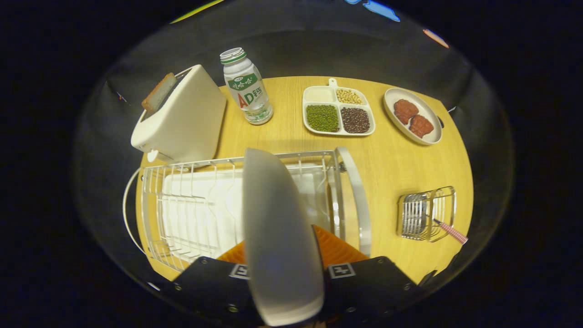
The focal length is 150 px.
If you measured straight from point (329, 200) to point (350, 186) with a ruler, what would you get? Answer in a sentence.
From point (329, 200) to point (350, 186) it is 4.8cm.
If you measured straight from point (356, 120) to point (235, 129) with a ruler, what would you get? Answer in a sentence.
From point (356, 120) to point (235, 129) it is 26.6cm.
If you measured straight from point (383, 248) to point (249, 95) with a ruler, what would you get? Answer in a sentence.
From point (383, 248) to point (249, 95) it is 40.7cm.
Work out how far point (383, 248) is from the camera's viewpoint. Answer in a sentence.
From the viewpoint of this photo, point (383, 248) is 21.7cm away.
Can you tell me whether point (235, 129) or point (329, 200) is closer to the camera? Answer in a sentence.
Between point (235, 129) and point (329, 200), the lens is nearest to point (329, 200).
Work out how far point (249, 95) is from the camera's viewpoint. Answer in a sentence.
Seen from the camera, point (249, 95) lies at a depth of 21.1cm.
